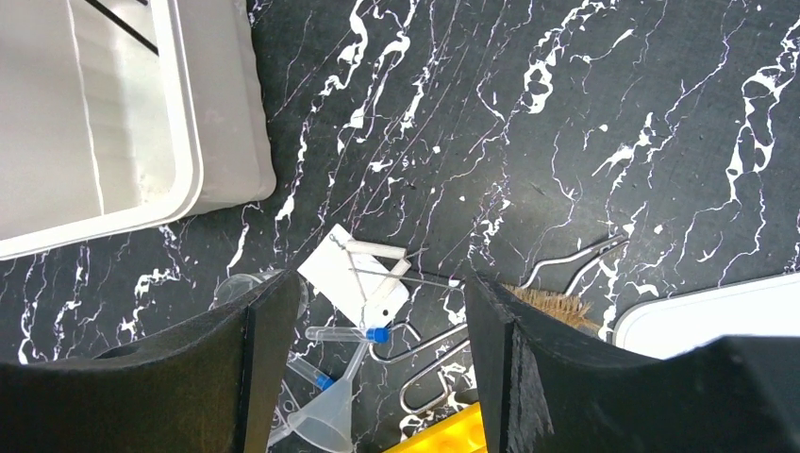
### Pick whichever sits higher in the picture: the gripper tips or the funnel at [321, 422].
the gripper tips

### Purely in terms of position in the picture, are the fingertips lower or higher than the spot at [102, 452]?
higher

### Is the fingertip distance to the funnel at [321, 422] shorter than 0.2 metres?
no

